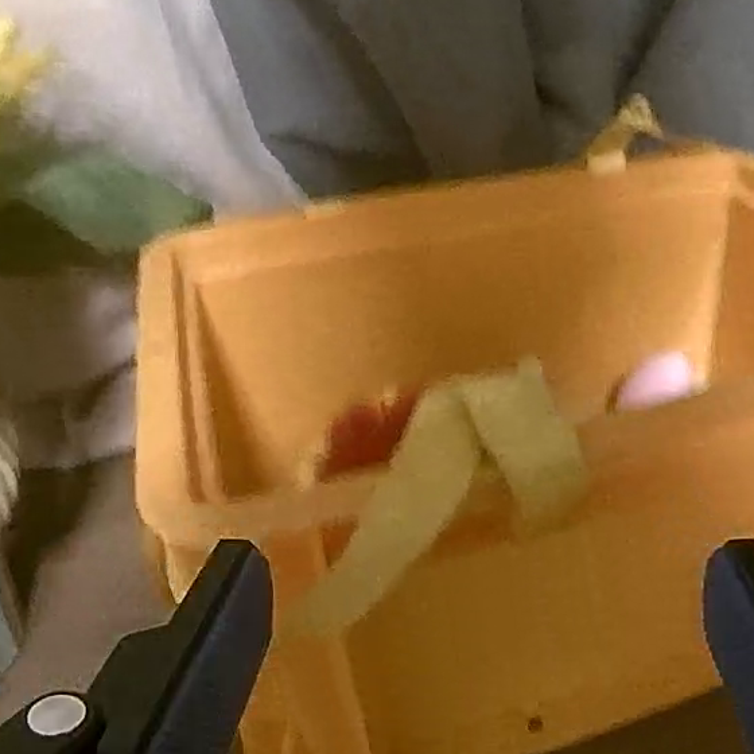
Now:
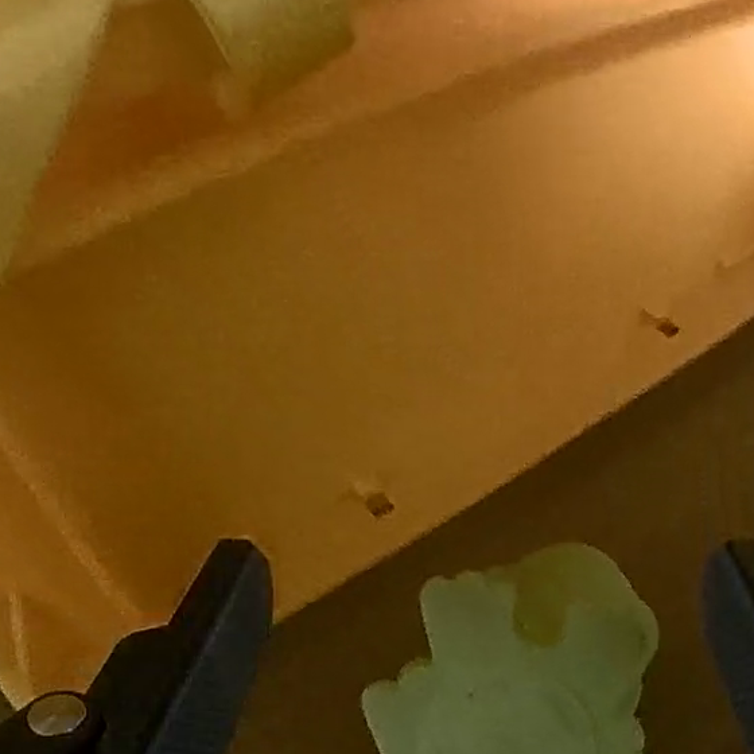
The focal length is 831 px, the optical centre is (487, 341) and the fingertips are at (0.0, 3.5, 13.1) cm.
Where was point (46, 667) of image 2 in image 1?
out of view
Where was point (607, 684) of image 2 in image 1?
out of view
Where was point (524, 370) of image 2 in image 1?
[648, 651]
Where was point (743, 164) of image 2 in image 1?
out of view
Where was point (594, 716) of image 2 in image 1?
out of view
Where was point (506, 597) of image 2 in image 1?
out of view
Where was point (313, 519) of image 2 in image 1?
[490, 725]
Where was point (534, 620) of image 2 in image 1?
out of view
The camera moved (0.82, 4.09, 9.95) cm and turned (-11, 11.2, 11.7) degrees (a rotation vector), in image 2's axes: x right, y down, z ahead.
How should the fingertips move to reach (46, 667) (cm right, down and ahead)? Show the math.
Same point in image 1: out of view, so can't triangulate
Depth by eye ≈ 14.9 cm
Right of the camera ≈ -9.4 cm
Down from the camera ≈ 6.9 cm
From the fingertips = (right, down, depth) - fingertips = (-9.4, 6.9, 14.9) - (0.0, 3.5, 13.1) = (-9.4, 3.4, 1.8) cm
Between the fingers? no
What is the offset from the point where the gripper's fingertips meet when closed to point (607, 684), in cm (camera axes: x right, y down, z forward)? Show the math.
Same point in image 1: out of view, so can't triangulate
Depth by eye ≈ 13.3 cm
Right of the camera ≈ 2.1 cm
Down from the camera ≈ 5.9 cm
From the fingertips = (right, down, depth) - fingertips = (2.1, 5.9, 13.3) - (0.0, 3.5, 13.1) = (2.1, 2.4, 0.2) cm
Between the fingers? no
